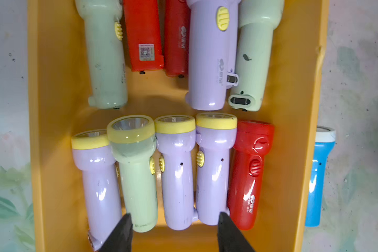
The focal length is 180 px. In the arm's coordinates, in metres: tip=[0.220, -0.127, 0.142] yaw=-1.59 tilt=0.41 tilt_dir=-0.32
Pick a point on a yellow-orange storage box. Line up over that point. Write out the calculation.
Yellow-orange storage box: at (34, 110)
Where the gripper would land: (163, 158)
Gap right in the image ~ -0.100 m
Gap up in the image ~ 0.051 m
Image right, in the arm's axes = (cos(yaw), sin(yaw)) = (cos(-1.59), sin(-1.59)) = (-0.019, -1.000)
Image up, in the arm's axes = (-sin(yaw), cos(yaw)) = (1.000, -0.019)
Move = gap right * image right + gap up * image up = -0.100 * (-0.019, -1.000) + 0.051 * (1.000, -0.019) = (0.053, 0.099) m
Target = tip + move = (0.220, -0.127) + (0.053, 0.099) = (0.273, -0.028) m
Distance to move = sqrt(0.053**2 + 0.099**2) = 0.112 m
Lined up before the move (within 0.02 m)? 0.112 >= 0.02, so no
